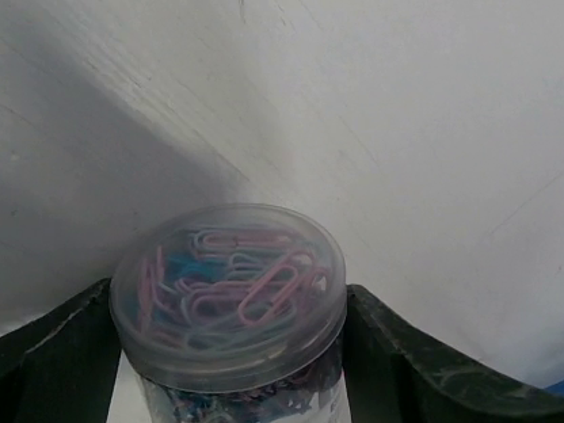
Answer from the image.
(1) Need depth of point column 118, row 157 from the camera.
Solution: The camera is 0.134 m from point column 118, row 157.
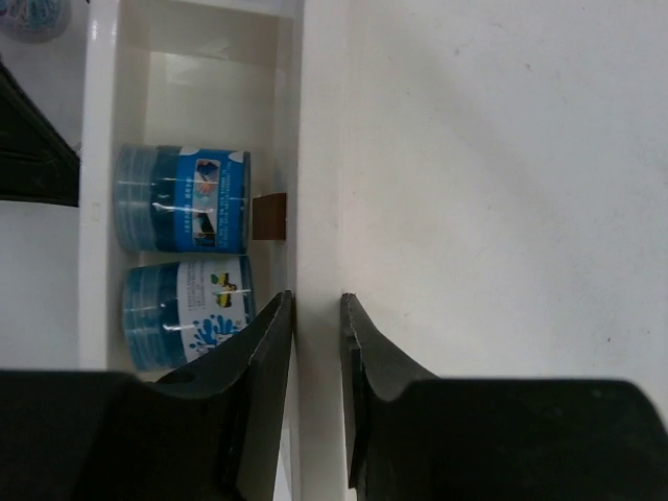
(2) Need depth of point column 240, row 379 from the camera.
Solution: The camera is 0.072 m from point column 240, row 379.
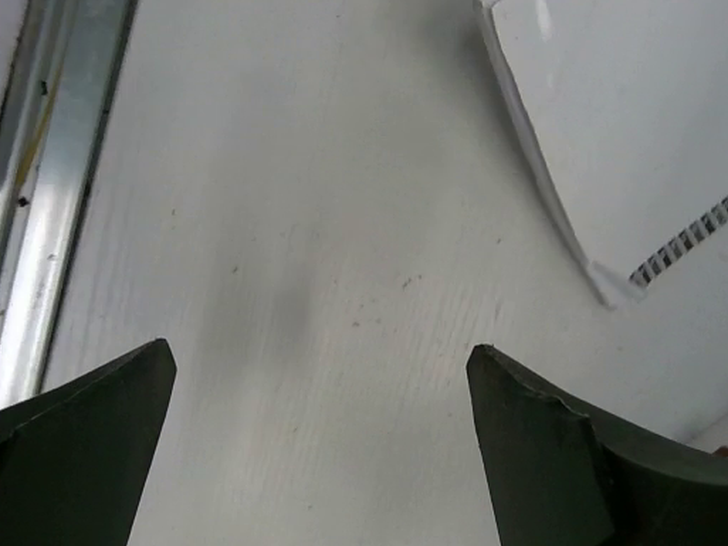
(3) Need depth of point column 122, row 341 from the camera.
Solution: The camera is 0.248 m from point column 122, row 341.
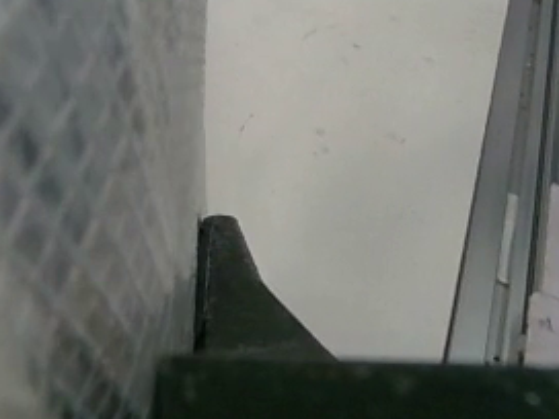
(4) Need depth of point column 391, row 218 from the camera.
Solution: The camera is 0.511 m from point column 391, row 218.
